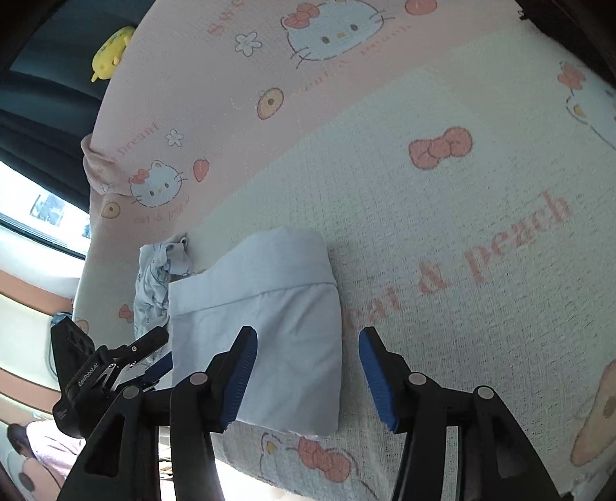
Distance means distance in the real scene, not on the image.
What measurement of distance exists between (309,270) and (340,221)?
0.065 metres

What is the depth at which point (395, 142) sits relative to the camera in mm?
190

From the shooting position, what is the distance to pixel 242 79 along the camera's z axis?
38.7 centimetres

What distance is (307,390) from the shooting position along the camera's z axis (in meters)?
0.126

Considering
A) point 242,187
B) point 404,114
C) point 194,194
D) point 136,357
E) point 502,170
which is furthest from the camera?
point 194,194

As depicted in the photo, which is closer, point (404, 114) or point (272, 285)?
point (272, 285)

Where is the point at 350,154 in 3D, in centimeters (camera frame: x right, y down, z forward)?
(4.2, -9.6, 22.5)

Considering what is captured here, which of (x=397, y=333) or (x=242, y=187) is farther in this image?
(x=242, y=187)

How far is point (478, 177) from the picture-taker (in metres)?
0.129

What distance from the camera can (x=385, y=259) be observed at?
6.42 inches

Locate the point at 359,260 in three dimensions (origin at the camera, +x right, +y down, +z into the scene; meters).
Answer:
(0.039, 0.008, 0.177)

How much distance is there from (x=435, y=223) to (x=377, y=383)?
0.112m

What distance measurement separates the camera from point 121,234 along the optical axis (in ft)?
1.720

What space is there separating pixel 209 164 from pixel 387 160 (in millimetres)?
507

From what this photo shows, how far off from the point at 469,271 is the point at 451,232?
2.8 centimetres

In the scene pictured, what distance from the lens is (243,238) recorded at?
0.308 metres

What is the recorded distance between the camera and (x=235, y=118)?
1.485 ft

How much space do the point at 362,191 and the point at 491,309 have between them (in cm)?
13.8

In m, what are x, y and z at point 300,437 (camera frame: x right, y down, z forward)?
(-0.006, 0.148, 0.148)

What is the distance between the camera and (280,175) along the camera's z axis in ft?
0.980

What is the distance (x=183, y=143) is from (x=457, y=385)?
0.691 metres

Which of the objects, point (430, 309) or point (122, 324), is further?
point (122, 324)

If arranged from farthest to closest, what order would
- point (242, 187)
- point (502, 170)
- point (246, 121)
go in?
point (246, 121) > point (242, 187) > point (502, 170)
